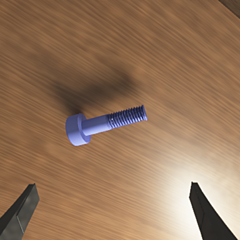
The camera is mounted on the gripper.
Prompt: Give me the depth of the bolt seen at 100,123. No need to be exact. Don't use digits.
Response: Two hundred forty-seven millimetres.

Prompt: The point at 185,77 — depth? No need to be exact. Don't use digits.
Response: Two hundred forty-two millimetres.

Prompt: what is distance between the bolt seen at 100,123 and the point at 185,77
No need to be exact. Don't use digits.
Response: One hundred fifteen millimetres.

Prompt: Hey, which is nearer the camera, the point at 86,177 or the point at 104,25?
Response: The point at 104,25.

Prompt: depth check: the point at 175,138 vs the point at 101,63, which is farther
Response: The point at 175,138.

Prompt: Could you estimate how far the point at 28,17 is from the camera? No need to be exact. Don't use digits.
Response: Two hundred twenty-two millimetres.

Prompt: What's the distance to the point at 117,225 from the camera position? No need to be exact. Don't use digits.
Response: Three hundred eighty-two millimetres.

